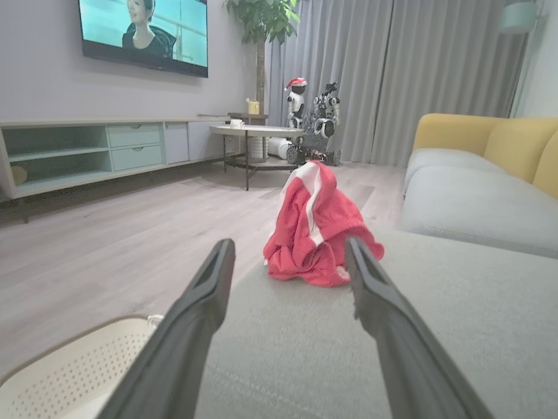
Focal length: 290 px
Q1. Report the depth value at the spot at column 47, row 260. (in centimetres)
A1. Around 113.6 cm.

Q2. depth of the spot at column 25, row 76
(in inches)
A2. Around 63.2 in.

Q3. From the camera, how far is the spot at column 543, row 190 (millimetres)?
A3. Around 1307 mm.

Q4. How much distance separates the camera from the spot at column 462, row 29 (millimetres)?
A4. Around 3105 mm.

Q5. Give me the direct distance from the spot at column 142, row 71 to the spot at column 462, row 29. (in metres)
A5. Around 3.361 m.

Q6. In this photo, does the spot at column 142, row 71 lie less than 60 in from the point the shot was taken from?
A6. No.

